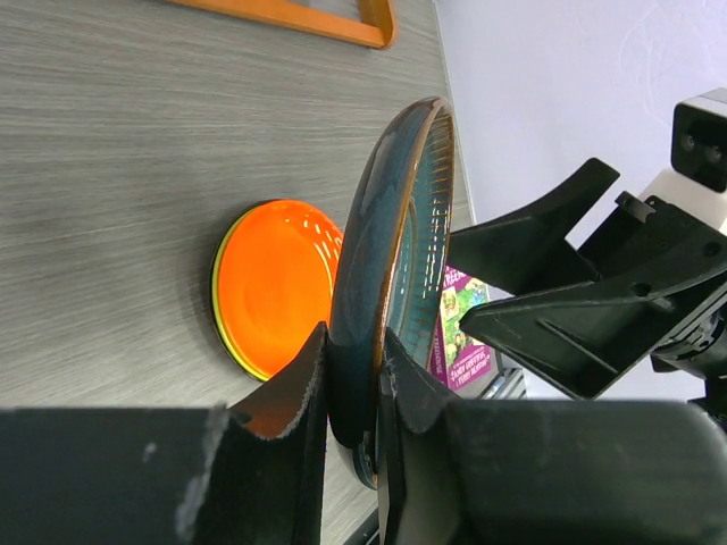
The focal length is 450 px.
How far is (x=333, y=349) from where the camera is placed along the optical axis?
0.108 metres

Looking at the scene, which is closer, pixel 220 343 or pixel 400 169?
pixel 400 169

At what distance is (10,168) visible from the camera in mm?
247

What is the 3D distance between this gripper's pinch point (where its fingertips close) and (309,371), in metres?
0.053

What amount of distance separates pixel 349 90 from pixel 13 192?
35.1 centimetres

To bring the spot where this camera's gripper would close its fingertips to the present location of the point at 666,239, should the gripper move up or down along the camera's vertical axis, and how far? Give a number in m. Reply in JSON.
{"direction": "up", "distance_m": 0.037}

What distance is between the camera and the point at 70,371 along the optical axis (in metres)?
0.262

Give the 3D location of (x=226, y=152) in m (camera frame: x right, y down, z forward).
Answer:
(-0.113, -0.100, 0.363)

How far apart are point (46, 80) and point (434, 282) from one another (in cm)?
25.9

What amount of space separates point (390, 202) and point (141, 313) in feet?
0.823

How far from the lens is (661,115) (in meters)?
0.633

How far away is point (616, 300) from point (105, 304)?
29.0cm

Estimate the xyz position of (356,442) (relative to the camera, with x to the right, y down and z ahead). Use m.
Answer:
(-0.002, 0.042, 0.111)

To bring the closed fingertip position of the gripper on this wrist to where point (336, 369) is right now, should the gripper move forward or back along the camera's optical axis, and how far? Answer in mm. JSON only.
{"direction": "back", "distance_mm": 41}

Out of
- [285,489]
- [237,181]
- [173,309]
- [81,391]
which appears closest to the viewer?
[285,489]

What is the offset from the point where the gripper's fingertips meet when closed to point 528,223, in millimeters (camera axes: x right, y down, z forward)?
(103, -50, 120)

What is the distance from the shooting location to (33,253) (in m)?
0.252

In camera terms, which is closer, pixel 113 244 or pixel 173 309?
pixel 113 244

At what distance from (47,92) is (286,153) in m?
0.192

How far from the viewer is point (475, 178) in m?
0.816

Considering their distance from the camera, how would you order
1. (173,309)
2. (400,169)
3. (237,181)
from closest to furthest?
(400,169) < (173,309) < (237,181)

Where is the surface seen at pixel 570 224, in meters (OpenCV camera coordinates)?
(0.128, -0.031, 0.275)

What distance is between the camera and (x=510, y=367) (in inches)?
31.91

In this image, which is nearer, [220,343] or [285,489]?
[285,489]

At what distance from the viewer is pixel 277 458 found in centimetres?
4.8

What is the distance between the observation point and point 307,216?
39.0 centimetres

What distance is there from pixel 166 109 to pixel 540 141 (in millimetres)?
609
